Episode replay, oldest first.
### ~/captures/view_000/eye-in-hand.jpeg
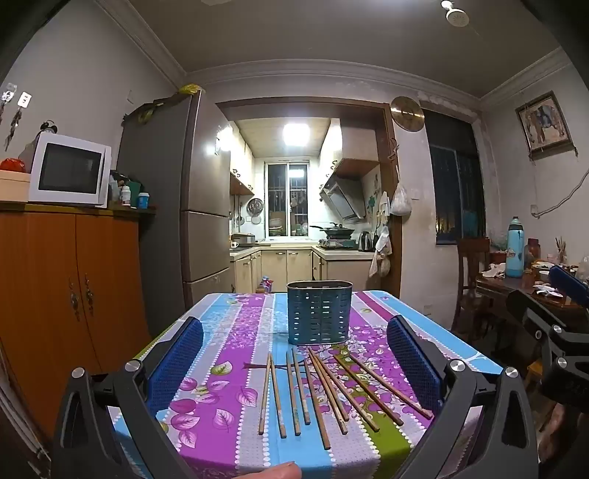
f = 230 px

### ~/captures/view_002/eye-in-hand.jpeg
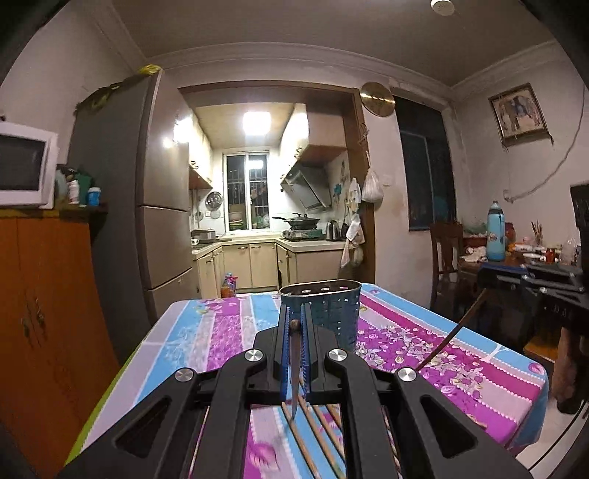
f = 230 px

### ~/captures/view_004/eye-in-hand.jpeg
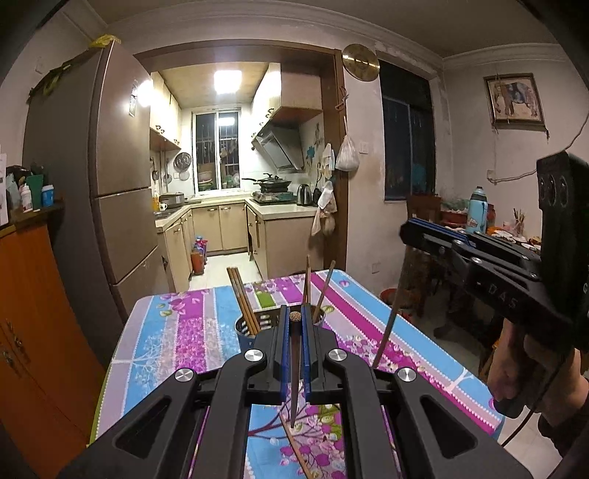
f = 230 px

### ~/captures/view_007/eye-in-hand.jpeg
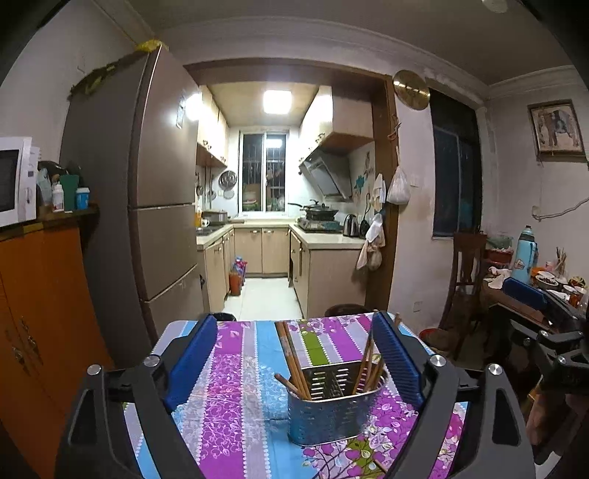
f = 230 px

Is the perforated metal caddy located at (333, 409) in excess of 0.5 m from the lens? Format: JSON {"value": false}
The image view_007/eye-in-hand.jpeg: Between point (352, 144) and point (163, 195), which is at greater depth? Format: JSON {"value": "point (352, 144)"}
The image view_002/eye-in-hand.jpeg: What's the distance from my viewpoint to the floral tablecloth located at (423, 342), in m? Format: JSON {"value_m": 0.40}
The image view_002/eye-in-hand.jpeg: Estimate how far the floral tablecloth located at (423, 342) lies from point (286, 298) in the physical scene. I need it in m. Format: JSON {"value_m": 0.31}
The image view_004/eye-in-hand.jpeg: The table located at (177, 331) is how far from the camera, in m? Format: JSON {"value_m": 0.51}
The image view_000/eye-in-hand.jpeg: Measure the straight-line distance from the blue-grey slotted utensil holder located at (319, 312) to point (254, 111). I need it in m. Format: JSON {"value_m": 1.86}
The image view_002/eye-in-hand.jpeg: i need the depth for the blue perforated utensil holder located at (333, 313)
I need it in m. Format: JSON {"value_m": 0.38}
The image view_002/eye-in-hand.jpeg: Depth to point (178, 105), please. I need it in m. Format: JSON {"value_m": 0.98}
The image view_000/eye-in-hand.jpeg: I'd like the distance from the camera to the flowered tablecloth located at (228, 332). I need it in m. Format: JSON {"value_m": 0.56}
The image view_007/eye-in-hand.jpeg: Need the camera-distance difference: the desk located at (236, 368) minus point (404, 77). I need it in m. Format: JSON {"value_m": -0.72}
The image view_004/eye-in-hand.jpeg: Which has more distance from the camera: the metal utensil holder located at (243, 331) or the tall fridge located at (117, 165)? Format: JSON {"value": "tall fridge"}
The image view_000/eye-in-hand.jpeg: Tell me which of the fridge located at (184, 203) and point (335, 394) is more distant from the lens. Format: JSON {"value": "fridge located at (184, 203)"}
